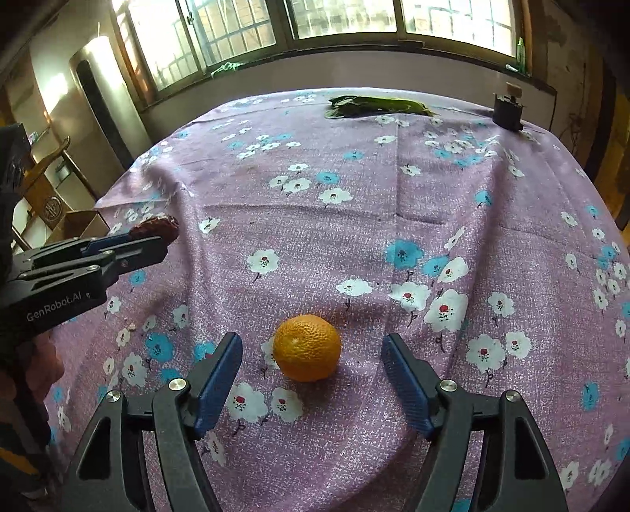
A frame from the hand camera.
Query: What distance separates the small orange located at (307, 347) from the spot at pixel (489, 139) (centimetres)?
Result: 37.1 centimetres
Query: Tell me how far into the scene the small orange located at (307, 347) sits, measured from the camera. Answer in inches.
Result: 3.9 inches
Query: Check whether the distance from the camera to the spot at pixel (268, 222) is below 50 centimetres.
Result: Yes
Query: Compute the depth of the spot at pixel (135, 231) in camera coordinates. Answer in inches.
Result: 5.6 inches
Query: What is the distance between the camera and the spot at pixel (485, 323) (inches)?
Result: 4.5 inches
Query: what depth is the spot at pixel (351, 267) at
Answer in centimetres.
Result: 15.6 centimetres
